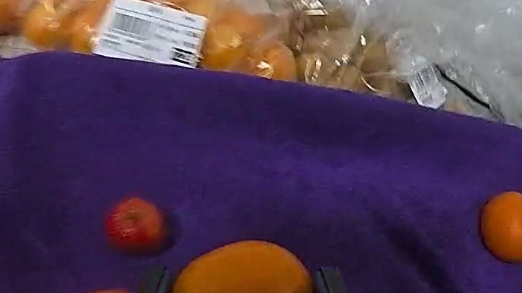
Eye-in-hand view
(1) Which of the image's two halves, left or right, should you print if you want the small red fruit @ [136, 224] in the print?
Solution: Left.
(2) Pushing the small red fruit @ [136, 224] rightward: does that bring it nearer the image centre?
Solution: Yes.
